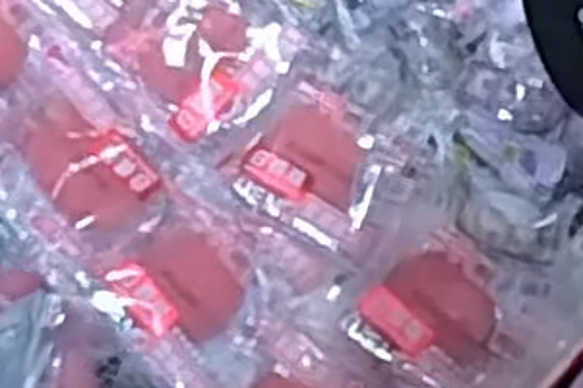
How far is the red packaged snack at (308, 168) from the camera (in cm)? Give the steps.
Edges: (248, 142), (362, 223)
True span ≈ 6.6 cm
Span in pixels = √((362 − 248)² + (223 − 142)²) = 140 px
Focal length ≈ 1250 px
Depth = focal length × true span / span in pixels = 1250 × 6.6 / 140 = 58.9 cm
